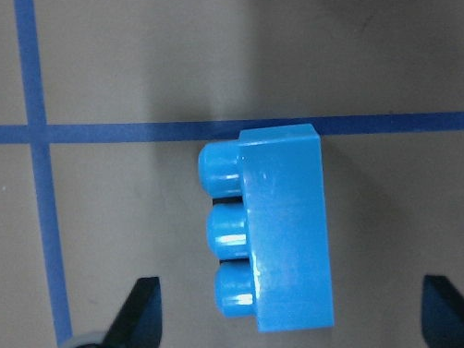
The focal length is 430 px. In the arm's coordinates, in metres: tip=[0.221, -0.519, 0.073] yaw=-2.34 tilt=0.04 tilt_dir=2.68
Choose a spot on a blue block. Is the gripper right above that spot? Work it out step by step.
Blue block: pixel (271, 236)
Going straight down, the gripper lands at: (287, 242)
Error right in the picture ≈ -0.007 m
Error up in the picture ≈ 0.003 m
Picture right, in the arm's axes = (cos(yaw), sin(yaw)) = (cos(-2.34), sin(-2.34)) = (-0.696, -0.718)
Picture up, in the arm's axes = (-sin(yaw), cos(yaw)) = (0.718, -0.696)
Move = error right × picture right + error up × picture up = -0.007 × (-0.696, -0.718) + 0.003 × (0.718, -0.696) = (0.007, 0.003) m
New position = tip + move = (0.221, -0.519) + (0.007, 0.003) = (0.228, -0.516) m
Distance to move = √(0.007² + 0.003²) = 0.008 m
Lined up (within 0.02 m)? 0.008 < 0.02, so yes
